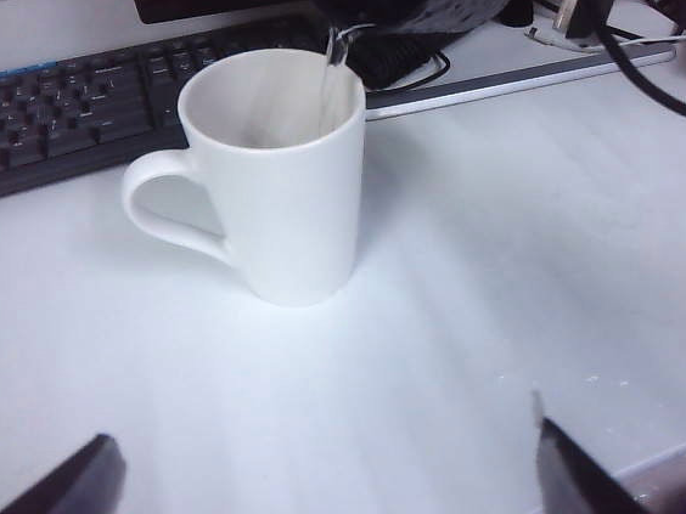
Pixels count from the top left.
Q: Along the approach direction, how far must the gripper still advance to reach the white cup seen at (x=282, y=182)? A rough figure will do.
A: 6 in more.
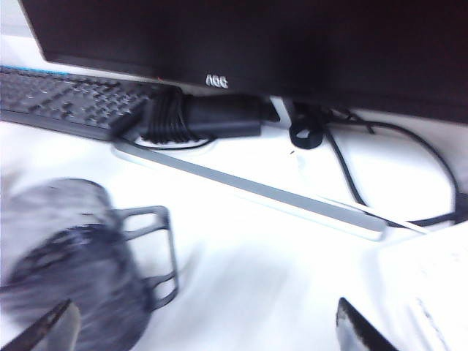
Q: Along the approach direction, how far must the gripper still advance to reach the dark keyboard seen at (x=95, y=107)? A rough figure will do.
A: 14 in more.
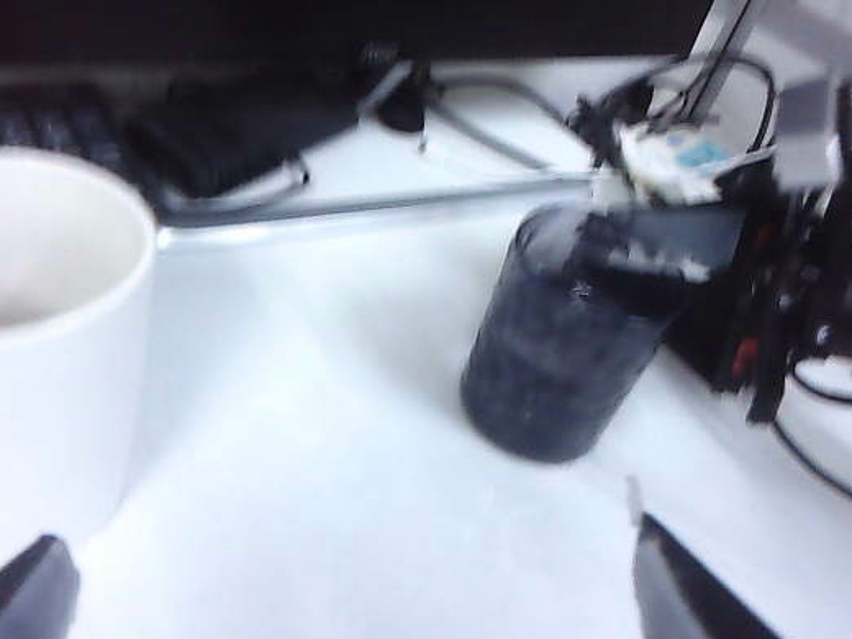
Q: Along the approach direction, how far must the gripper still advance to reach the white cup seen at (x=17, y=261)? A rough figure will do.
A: 6 in more.
